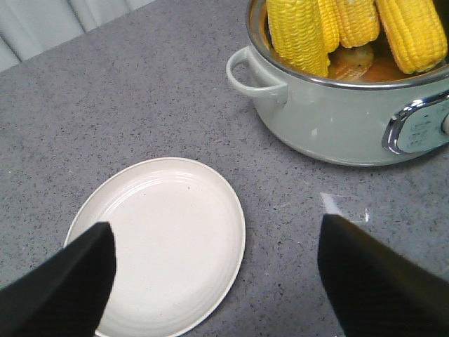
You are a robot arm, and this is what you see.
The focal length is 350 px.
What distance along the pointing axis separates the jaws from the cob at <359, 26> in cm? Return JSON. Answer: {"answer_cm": 29.8}
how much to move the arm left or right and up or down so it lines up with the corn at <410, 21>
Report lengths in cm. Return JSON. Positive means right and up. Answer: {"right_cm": 19.4, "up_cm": 6.7}
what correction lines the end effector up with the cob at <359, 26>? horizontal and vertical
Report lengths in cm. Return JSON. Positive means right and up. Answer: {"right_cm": 15.9, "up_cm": 6.1}
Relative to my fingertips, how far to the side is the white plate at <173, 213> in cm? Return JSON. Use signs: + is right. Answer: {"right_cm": -4.4}
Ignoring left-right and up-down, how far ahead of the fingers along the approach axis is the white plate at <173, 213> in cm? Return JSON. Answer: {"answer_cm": 24.2}
